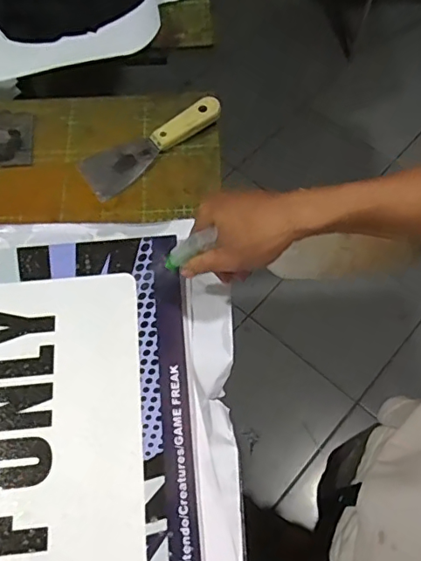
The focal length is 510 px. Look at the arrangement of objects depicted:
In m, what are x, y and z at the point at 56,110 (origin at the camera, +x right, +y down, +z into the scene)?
(-0.211, -0.233, 0.715)

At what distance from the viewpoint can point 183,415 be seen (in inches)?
20.31

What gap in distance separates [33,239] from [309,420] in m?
1.06

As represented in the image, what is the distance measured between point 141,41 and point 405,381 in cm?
118.4

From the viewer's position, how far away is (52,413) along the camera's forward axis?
0.52 meters

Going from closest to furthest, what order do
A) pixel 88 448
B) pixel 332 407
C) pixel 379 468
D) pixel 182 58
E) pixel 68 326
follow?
pixel 379 468
pixel 88 448
pixel 68 326
pixel 182 58
pixel 332 407

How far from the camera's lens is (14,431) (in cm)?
50.9

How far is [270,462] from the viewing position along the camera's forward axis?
4.611 ft

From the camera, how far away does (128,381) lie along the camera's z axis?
533 millimetres

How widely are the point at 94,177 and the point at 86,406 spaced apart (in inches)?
11.69

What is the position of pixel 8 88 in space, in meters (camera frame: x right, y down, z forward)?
(-0.289, -0.274, 0.746)

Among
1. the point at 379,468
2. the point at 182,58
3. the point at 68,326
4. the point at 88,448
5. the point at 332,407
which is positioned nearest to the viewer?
the point at 379,468

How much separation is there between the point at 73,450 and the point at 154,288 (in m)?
0.19

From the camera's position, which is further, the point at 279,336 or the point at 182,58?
the point at 279,336

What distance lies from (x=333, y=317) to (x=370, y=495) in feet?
3.69

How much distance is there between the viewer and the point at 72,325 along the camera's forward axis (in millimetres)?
561

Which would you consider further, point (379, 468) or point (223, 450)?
point (223, 450)

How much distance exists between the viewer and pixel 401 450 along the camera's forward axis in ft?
1.43

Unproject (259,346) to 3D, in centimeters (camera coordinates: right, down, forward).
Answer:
(14.5, 19.5, 149.3)

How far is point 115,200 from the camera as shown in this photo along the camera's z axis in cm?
65.4

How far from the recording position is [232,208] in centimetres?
46.5

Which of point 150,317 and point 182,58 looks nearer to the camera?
point 150,317

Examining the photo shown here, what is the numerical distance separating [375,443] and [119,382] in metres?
0.31
